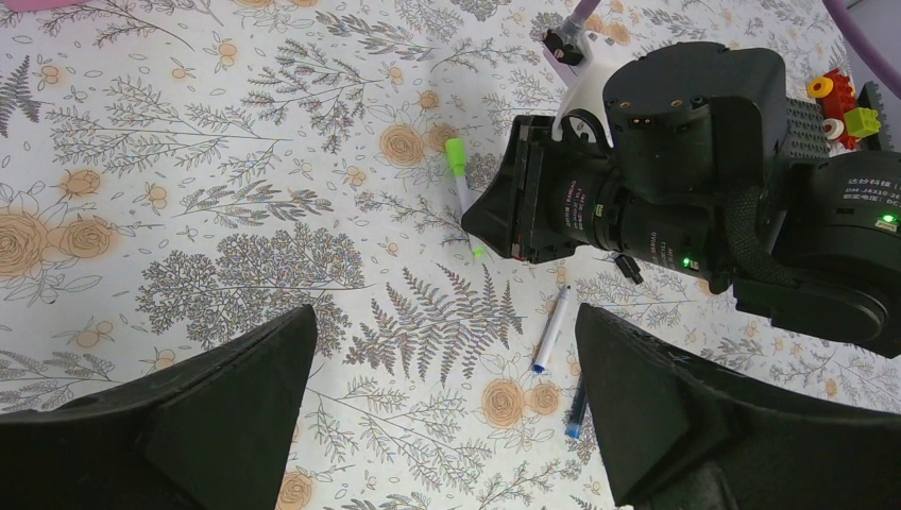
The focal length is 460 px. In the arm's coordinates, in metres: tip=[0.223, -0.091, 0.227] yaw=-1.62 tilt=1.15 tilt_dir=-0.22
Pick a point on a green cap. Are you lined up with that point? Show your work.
Green cap: at (455, 149)
Where the gripper would land if lowered vertically: (346, 349)
Error right in the picture ~ 0.082 m
Error up in the picture ~ 0.176 m
Picture right, in the arm's axes = (cos(yaw), sin(yaw)) = (cos(-1.62), sin(-1.62)) = (-0.049, -0.999)
Picture up, in the arm's axes = (-sin(yaw), cos(yaw)) = (0.999, -0.049)
Move = error right * picture right + error up * picture up = 0.082 * (-0.049, -0.999) + 0.176 * (0.999, -0.049) = (0.172, -0.091) m
New position = tip + move = (0.223, -0.091) + (0.172, -0.091) = (0.395, -0.182) m
Length of the move = sqrt(0.172**2 + (-0.091)**2) = 0.195 m
Lined up (within 0.02 m)? 0.195 >= 0.02, so no
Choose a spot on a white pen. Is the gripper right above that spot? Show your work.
White pen: at (551, 334)
Where the gripper would land if lowered vertically: (346, 349)
Error right in the picture ~ 0.178 m
Error up in the picture ~ 0.018 m
Picture right, in the arm's axes = (cos(yaw), sin(yaw)) = (cos(-1.62), sin(-1.62)) = (-0.049, -0.999)
Picture up, in the arm's axes = (-sin(yaw), cos(yaw)) = (0.999, -0.049)
Move = error right * picture right + error up * picture up = 0.178 * (-0.049, -0.999) + 0.018 * (0.999, -0.049) = (0.009, -0.179) m
New position = tip + move = (0.223, -0.091) + (0.009, -0.179) = (0.232, -0.270) m
Length of the move = sqrt(0.009**2 + (-0.179)**2) = 0.179 m
Lined up (within 0.02 m)? 0.179 >= 0.02, so no
